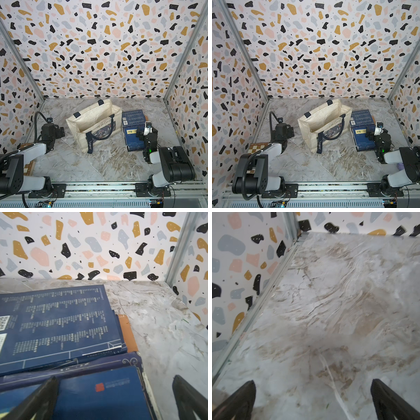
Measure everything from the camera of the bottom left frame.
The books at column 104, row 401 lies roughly 1.7 cm from the fingertips.
